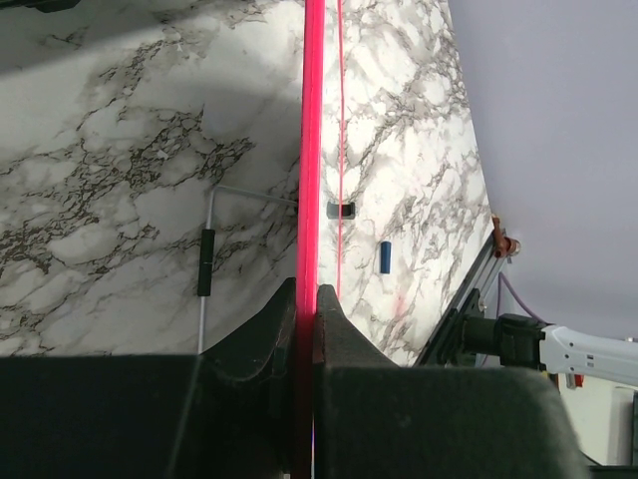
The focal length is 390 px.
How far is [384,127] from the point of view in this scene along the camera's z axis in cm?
52.4

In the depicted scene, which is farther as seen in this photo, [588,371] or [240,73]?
[588,371]

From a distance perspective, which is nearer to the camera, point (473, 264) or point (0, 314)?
point (0, 314)

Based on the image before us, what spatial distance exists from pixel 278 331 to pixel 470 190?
0.74m

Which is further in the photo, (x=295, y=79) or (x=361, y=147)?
(x=361, y=147)

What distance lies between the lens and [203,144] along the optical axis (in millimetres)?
316

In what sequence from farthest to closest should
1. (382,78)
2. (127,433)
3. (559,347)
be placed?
(559,347) → (382,78) → (127,433)

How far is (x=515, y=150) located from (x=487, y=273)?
258 millimetres

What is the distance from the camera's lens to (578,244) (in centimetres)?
81.1

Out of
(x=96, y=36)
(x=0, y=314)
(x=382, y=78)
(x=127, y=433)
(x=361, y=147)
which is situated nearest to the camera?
(x=127, y=433)

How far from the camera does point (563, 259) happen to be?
0.84 meters

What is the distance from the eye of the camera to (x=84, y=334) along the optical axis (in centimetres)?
24.8

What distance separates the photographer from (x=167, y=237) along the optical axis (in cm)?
29.2

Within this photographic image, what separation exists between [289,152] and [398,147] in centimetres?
21.9

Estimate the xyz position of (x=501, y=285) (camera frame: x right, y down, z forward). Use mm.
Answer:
(414, 96, 892)

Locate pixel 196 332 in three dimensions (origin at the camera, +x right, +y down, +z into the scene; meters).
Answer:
(-0.099, 0.070, 0.308)

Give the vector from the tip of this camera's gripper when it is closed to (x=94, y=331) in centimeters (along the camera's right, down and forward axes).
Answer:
(-14.2, 3.8, 10.3)

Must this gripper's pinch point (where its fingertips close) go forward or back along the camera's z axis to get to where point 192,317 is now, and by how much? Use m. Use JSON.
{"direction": "forward", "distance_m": 0.156}

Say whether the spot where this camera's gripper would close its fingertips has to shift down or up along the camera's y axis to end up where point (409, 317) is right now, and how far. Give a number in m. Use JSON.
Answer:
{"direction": "down", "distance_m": 0.088}

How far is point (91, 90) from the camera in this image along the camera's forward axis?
0.25m

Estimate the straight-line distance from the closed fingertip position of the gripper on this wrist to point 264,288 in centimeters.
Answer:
21.8

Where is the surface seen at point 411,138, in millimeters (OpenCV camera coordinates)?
(133, -158, 580)

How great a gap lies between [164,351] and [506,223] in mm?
798

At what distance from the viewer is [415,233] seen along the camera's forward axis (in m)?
0.58

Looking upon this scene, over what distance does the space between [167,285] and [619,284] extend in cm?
90.5

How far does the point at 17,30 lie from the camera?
0.22m

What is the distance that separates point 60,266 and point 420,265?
0.47 metres
